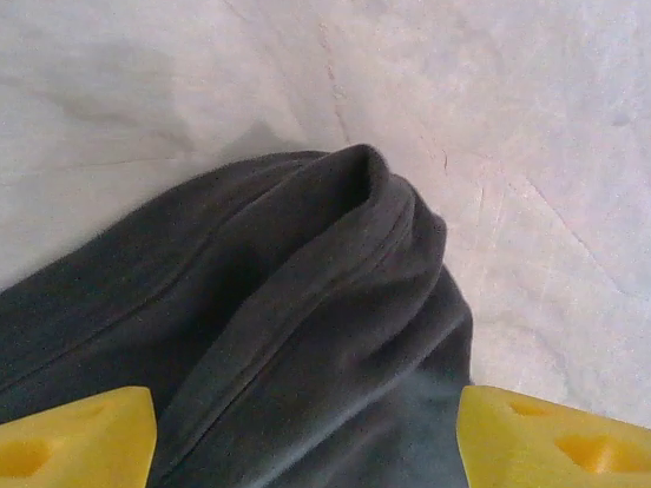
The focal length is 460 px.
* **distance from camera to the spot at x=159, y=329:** 129 millimetres
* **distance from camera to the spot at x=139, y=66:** 120 millimetres
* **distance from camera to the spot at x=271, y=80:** 136 millimetres
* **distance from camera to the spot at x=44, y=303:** 123 millimetres
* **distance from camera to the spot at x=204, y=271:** 126 millimetres
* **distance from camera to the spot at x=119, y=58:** 118 millimetres
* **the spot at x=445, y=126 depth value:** 164 millimetres
